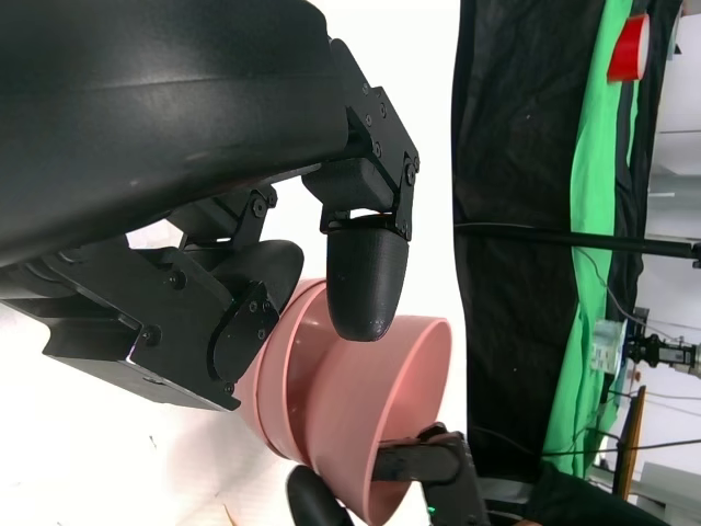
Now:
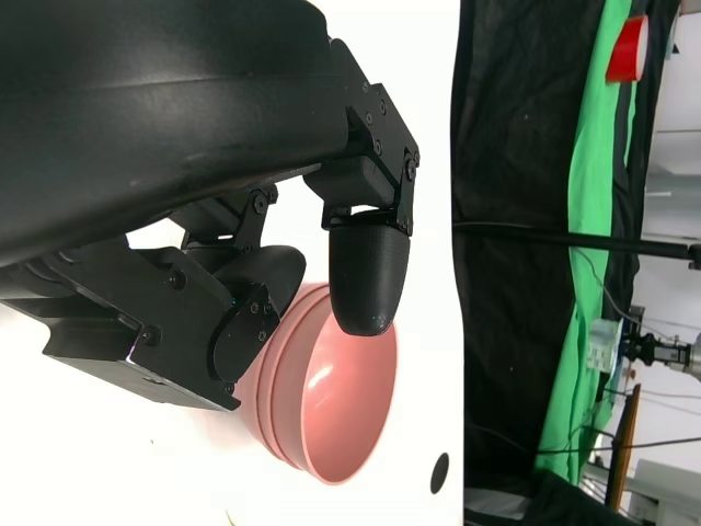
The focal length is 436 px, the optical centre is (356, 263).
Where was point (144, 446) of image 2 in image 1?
[144, 447]
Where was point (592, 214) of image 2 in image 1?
[594, 213]
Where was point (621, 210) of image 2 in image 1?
[624, 210]
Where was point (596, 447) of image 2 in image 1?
[601, 449]
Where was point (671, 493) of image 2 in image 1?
[678, 496]
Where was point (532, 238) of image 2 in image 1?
[535, 238]
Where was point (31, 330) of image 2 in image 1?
[31, 330]
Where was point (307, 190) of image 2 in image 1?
[306, 192]
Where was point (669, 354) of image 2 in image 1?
[674, 355]
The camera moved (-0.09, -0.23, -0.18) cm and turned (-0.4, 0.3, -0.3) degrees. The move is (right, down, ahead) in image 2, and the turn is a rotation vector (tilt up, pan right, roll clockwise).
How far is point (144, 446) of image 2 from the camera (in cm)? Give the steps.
Match in image 1: (144, 447)
Lens distortion: small
Corrected for the turn = (144, 447) rotated by (0.4, -0.3, 0.3) degrees = (141, 443)
Disparity in x = 141 - 144 = -3 px, too small to triangulate
Depth by eye ~ 25.0 cm
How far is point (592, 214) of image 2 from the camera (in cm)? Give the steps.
Match in image 1: (594, 213)
Lens distortion: small
Corrected for the turn = (594, 213) rotated by (0.4, -0.3, 0.3) degrees = (592, 211)
Disparity in y = 211 - 214 = -3 px, too small to triangulate
Depth by eye ~ 79.6 cm
